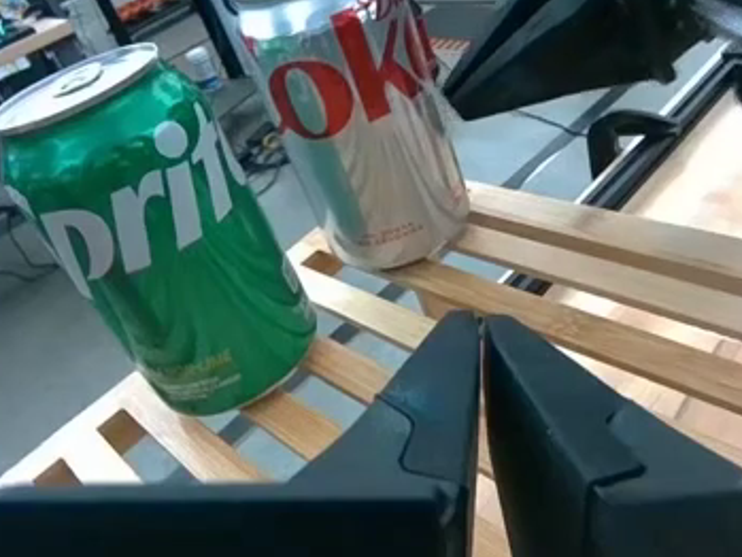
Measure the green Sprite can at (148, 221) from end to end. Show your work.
Actual span ~ 12.4 cm
Edges: (66, 69), (245, 402)
Span in pixels = sqrt((245 - 66)**2 + (402 - 69)**2) = 378 px
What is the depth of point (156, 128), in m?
0.198
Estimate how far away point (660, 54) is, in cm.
24.6
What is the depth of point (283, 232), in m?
2.402
